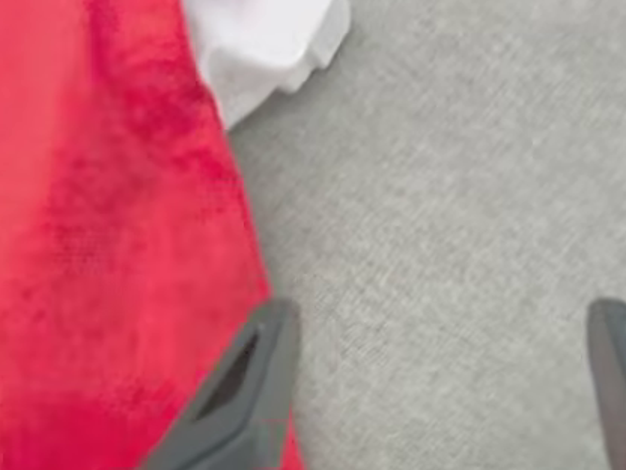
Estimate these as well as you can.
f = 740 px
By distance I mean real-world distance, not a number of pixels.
distance between pixel 151,305 and pixel 88,344 ... 1.7 centimeters
3D dist pixel 122,259 to pixel 527,422 ... 12.0 centimeters
pixel 113,39 distance from pixel 461,44 ... 12.5 centimeters
depth at pixel 113,39 ... 18.5 centimeters
pixel 461,44 distance to camera ... 25.9 centimeters
range to pixel 151,305 ... 18.3 centimeters
distant one of pixel 527,422, pixel 88,344 ... Pixel 527,422
